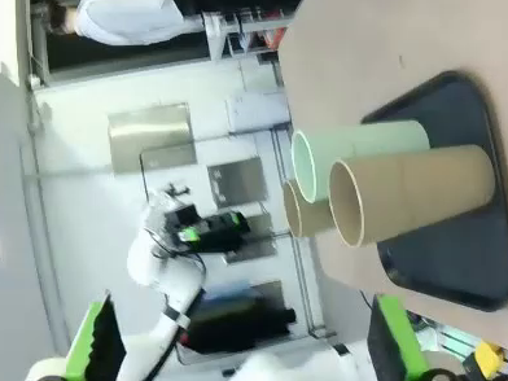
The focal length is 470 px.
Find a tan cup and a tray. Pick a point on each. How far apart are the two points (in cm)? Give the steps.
Tan cup: at (392, 196), depth: about 40.3 cm
Tray: at (458, 261), depth: about 51.5 cm
Gap across the image: about 15.1 cm
Depth gap = 51.5 - 40.3 = 11.2 cm
Distance = sqrt(gap across the image^2 + depth gap^2) = sqrt(15.1^2 + 11.2^2) = 18.8 cm
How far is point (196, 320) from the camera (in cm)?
410.4
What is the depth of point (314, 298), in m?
4.317
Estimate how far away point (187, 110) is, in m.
4.450
